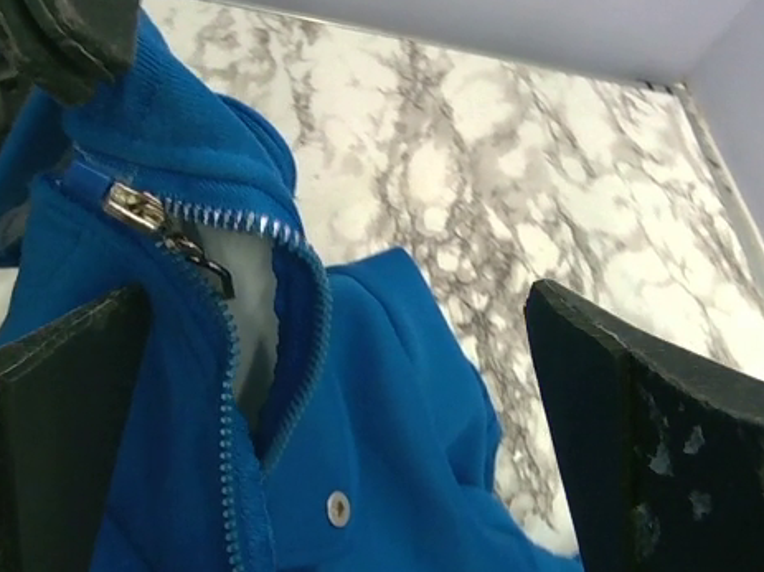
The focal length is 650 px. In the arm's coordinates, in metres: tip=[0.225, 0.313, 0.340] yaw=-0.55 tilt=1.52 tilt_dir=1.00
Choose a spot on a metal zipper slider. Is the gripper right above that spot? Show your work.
Metal zipper slider: pixel (136, 208)
Where the gripper would land: (204, 548)
Offset right in the image ≈ -0.044 m
Offset up in the image ≈ -0.005 m, ignoring height (the point only appears above the landing spot because of the viewpoint)
Image right, in the arm's axes = (cos(yaw), sin(yaw)) = (cos(-0.55), sin(-0.55)) = (0.853, -0.523)
Image up, in the arm's axes = (-sin(yaw), cos(yaw)) = (0.523, 0.853)
Move = offset right × image right + offset up × image up = -0.044 × (0.853, -0.523) + (-0.005) × (0.523, 0.853) = (-0.040, 0.019) m
Target = tip + move = (0.225, 0.313) + (-0.040, 0.019) = (0.185, 0.332) m
Distance to move = √((-0.040)² + 0.019²) = 0.044 m
Lined up (within 0.02 m)? 0.044 ≥ 0.02, so no
